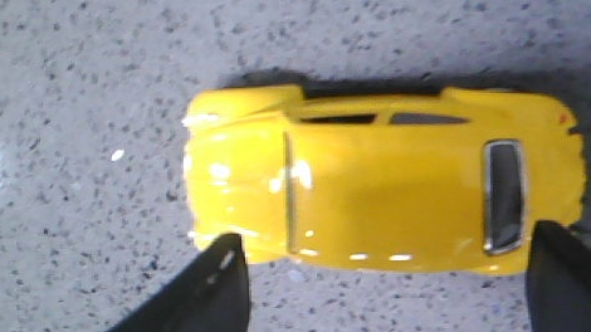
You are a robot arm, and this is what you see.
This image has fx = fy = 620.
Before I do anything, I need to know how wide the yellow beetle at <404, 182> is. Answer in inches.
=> 1.7 in
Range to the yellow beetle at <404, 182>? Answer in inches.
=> 5.4 in
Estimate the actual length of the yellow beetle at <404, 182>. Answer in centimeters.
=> 10.2 cm
